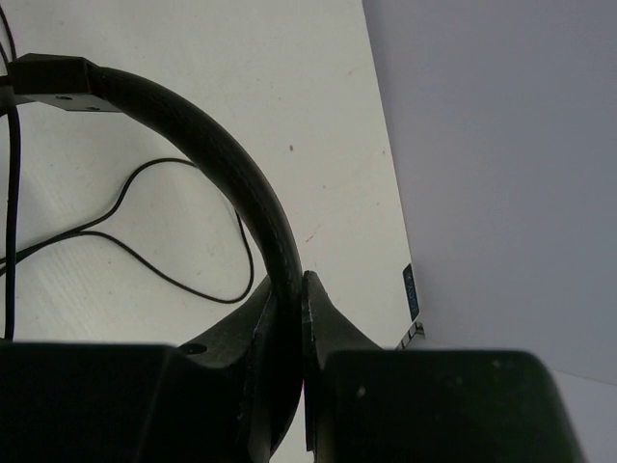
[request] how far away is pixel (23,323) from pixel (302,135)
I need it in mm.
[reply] Taking depth into account, pixel (302,135) and pixel (23,323) are 326 millimeters apart.
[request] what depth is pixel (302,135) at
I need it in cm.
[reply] The z-distance from the camera to pixel (302,135) is 45.2 centimeters.
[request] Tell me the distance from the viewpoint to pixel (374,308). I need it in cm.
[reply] The z-distance from the camera to pixel (374,308) is 59.3 centimeters.
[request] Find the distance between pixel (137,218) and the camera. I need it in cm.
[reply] Pixel (137,218) appears at a camera distance of 31.0 centimeters.
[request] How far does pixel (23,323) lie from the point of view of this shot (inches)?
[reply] From the viewpoint of this photo, pixel (23,323) is 10.1 inches away.
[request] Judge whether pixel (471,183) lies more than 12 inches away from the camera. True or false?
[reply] true
